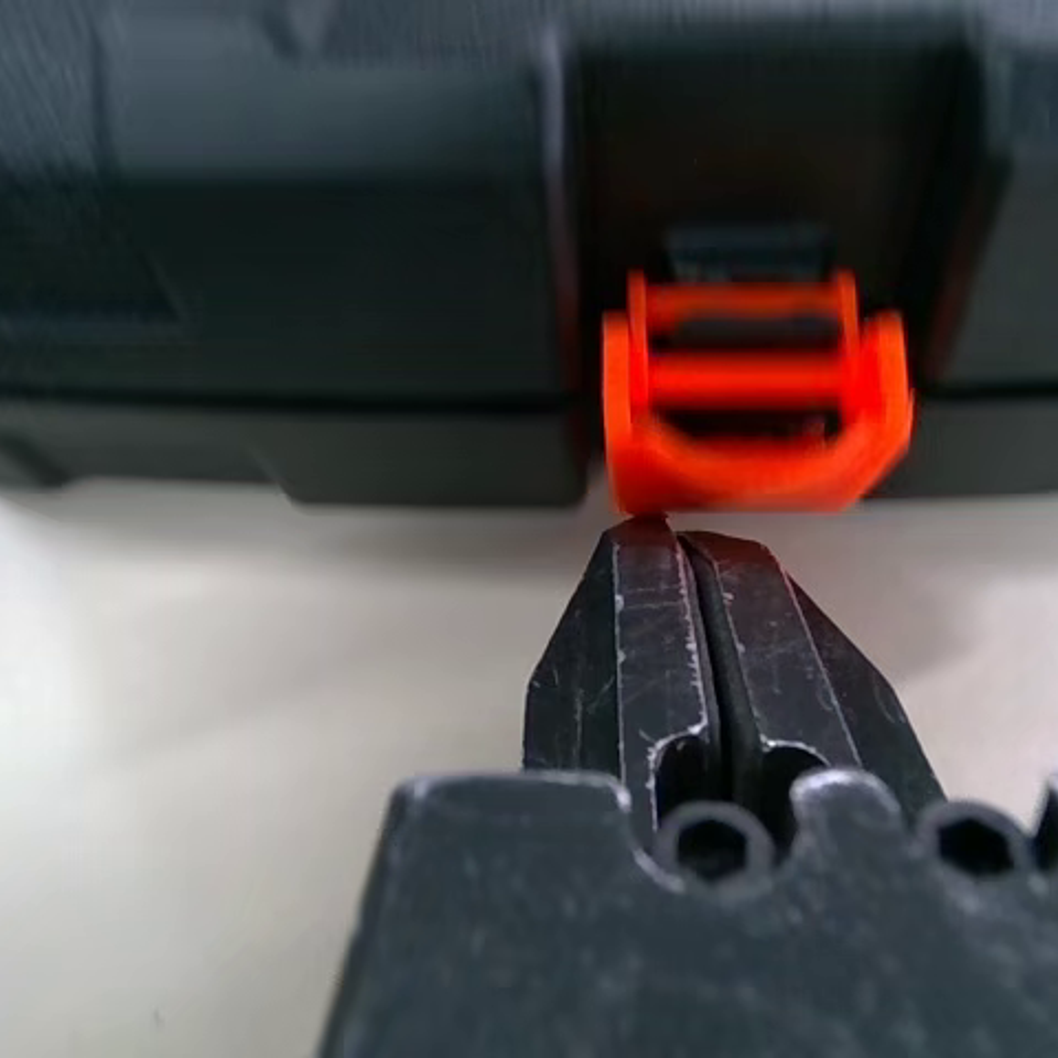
Report the depth value at the orange latch. Roughly is fine.
0.08 m.
Is the orange latch's width under 0.01 m? Yes or no?
No.
